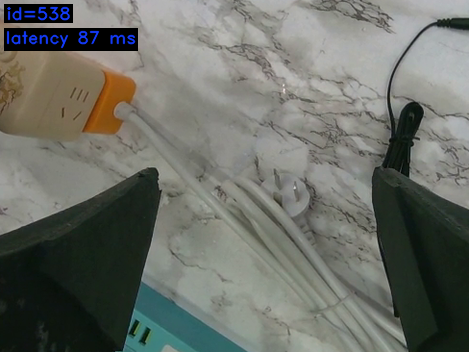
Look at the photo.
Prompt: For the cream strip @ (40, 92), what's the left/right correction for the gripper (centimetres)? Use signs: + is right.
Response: -13.7

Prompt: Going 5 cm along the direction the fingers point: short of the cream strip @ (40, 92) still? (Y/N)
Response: Y

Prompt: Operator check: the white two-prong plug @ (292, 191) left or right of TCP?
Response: right

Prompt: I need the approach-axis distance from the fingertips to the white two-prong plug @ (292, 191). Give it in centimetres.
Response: 4.4

